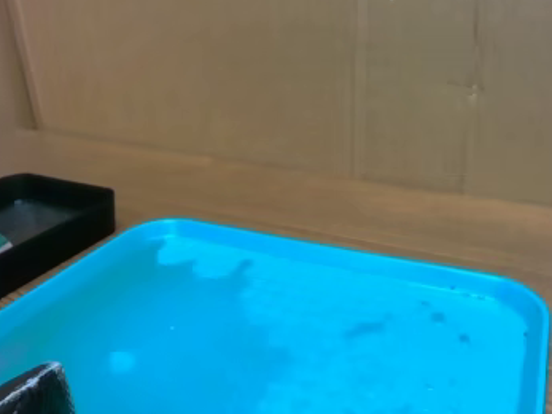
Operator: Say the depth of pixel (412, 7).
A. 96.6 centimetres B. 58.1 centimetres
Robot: B
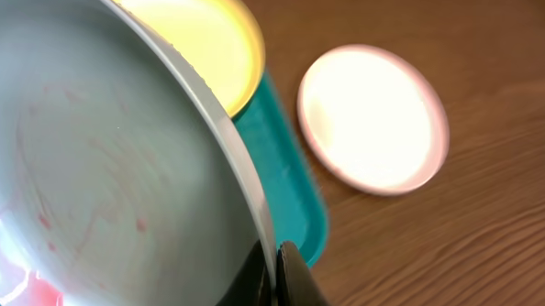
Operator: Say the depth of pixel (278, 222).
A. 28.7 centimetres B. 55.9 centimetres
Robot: A
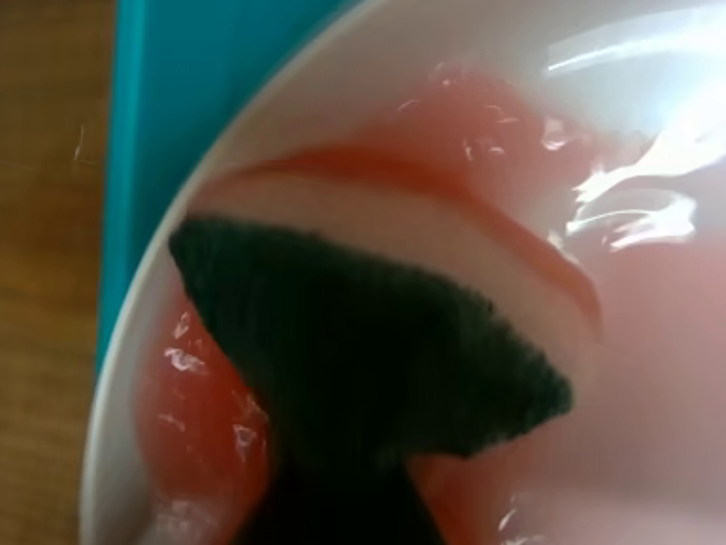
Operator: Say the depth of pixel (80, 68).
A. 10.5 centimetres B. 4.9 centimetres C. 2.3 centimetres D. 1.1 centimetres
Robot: A
